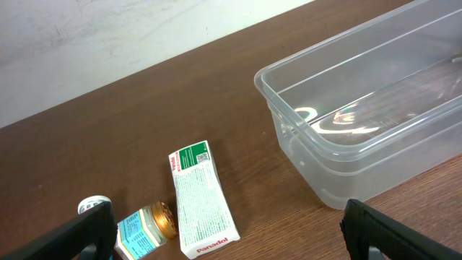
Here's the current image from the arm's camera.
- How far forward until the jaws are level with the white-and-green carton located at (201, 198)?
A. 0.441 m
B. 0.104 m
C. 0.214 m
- B.
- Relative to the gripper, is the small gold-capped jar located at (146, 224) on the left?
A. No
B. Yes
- B.
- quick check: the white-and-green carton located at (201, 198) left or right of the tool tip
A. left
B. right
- A.
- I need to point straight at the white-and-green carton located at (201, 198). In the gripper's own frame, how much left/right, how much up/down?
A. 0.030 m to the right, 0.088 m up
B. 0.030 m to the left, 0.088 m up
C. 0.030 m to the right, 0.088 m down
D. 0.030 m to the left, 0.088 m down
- D.
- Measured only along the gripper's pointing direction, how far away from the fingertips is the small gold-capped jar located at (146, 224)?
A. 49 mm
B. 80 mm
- B.
